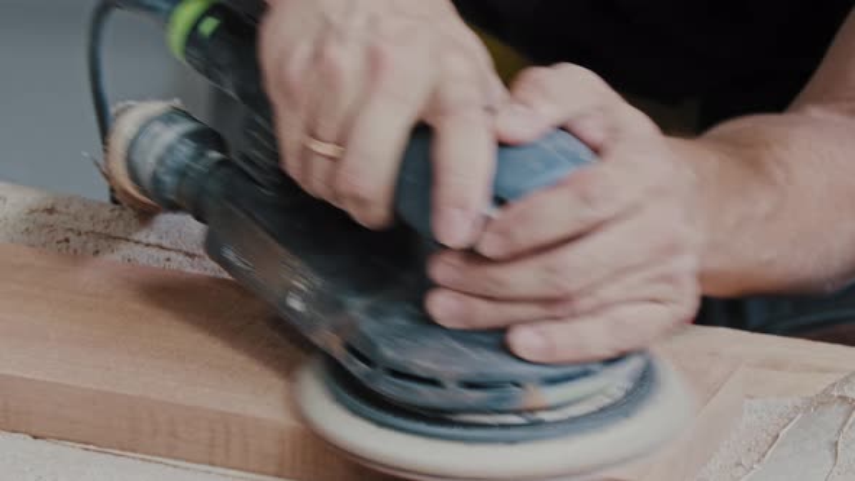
If I'm looking through this camera, how far away is the rubber grip at pixel (506, 176)? about 0.626 m
